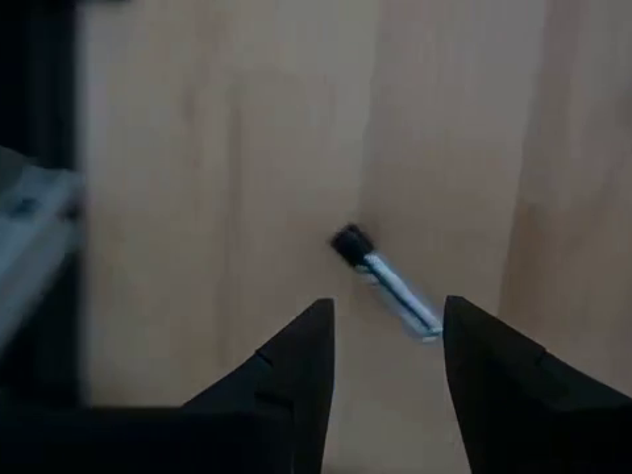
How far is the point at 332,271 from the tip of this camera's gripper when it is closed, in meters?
0.03

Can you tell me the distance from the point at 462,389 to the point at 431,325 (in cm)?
4.3

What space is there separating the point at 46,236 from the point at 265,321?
0.08m

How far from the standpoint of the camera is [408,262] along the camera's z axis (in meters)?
0.13

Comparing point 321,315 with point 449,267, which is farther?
point 449,267

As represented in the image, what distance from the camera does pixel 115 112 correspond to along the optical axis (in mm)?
152

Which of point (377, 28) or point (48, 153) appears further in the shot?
point (48, 153)

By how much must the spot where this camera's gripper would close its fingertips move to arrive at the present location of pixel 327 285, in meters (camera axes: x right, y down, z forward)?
(-0.013, -0.003, 0.032)

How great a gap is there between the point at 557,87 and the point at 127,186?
0.14 metres

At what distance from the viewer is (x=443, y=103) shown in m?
0.12

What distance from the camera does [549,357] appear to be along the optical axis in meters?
0.07

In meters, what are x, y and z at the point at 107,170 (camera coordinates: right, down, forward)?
(-0.074, -0.024, 0.156)

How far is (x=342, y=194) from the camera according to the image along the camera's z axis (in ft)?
0.44

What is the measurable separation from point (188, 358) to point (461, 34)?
0.459 feet

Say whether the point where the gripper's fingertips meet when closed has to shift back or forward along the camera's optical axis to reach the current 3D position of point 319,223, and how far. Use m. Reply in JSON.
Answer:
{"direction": "forward", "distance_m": 0.029}

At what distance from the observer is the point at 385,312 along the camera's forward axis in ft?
0.45

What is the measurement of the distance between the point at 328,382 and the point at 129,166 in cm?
10.8

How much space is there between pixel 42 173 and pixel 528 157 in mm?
164

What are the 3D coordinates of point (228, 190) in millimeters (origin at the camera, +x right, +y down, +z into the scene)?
(-29, -15, 144)

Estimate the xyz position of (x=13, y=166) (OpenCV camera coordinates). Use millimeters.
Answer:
(-114, -27, 168)

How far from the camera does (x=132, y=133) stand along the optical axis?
0.15 m

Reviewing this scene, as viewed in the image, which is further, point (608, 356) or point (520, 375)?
point (608, 356)

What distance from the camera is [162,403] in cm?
16.5

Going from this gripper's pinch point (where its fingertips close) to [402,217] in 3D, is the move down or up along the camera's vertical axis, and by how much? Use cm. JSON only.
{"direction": "up", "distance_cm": 2.5}

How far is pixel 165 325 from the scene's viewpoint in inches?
6.29

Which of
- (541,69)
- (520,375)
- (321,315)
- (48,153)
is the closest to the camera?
(520,375)

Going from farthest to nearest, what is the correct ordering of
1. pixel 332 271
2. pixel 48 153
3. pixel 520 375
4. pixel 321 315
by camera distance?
1. pixel 48 153
2. pixel 332 271
3. pixel 321 315
4. pixel 520 375
